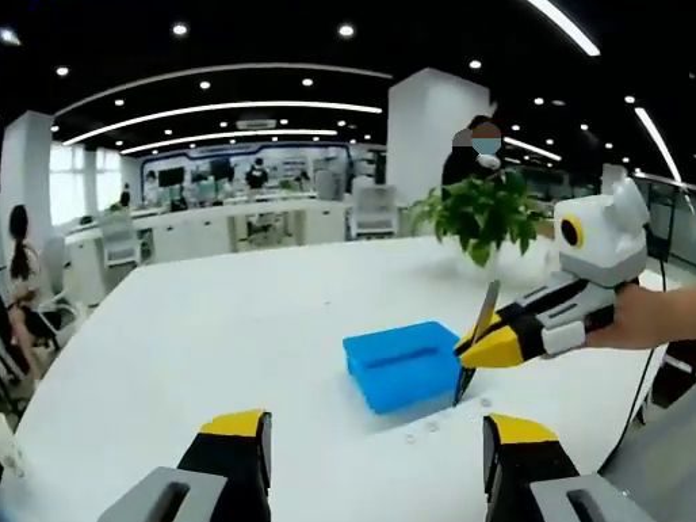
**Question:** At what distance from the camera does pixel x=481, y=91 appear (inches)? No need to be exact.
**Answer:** 116 inches

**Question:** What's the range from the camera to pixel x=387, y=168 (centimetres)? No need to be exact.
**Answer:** 384 centimetres

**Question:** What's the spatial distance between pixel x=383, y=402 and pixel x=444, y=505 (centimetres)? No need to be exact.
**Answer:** 15 centimetres

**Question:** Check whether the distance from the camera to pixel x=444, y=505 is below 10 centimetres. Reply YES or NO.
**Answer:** NO

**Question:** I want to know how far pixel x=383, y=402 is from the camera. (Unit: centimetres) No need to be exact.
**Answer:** 32 centimetres

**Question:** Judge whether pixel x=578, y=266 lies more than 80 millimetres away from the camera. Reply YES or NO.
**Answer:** YES

